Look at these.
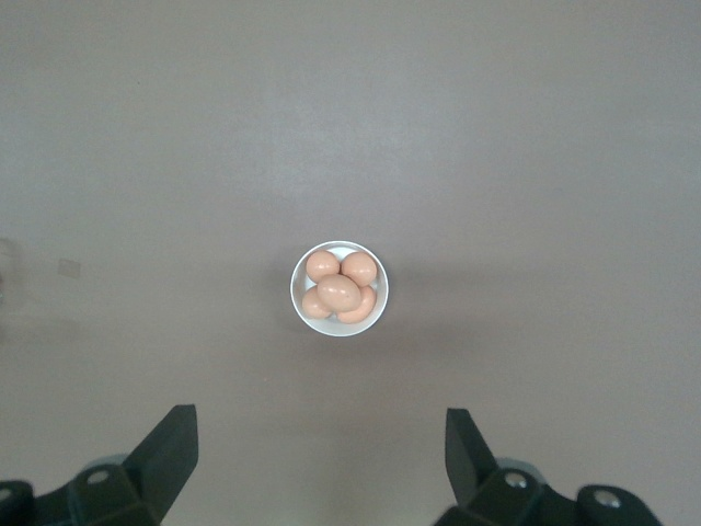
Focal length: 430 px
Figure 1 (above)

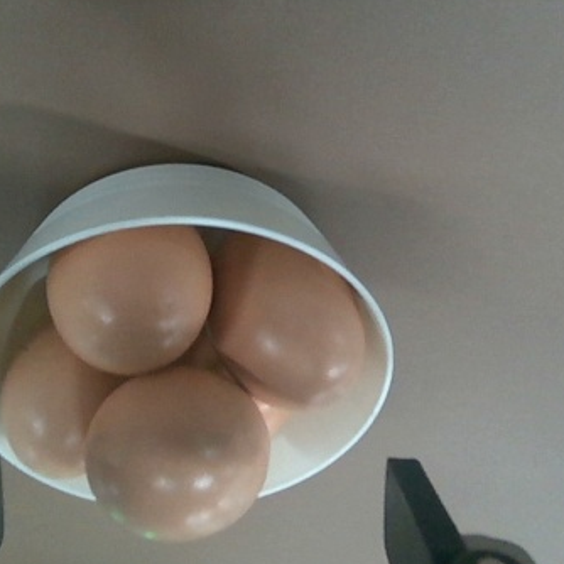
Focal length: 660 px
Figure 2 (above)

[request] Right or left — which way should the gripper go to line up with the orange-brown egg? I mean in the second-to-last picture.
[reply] Right.
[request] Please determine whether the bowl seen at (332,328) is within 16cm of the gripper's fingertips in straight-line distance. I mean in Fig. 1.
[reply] Nope.
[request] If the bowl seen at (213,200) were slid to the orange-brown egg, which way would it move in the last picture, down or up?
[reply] Down.
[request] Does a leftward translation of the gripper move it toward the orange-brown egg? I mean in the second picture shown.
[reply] Nope.
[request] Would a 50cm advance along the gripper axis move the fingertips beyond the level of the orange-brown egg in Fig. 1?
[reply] Yep.
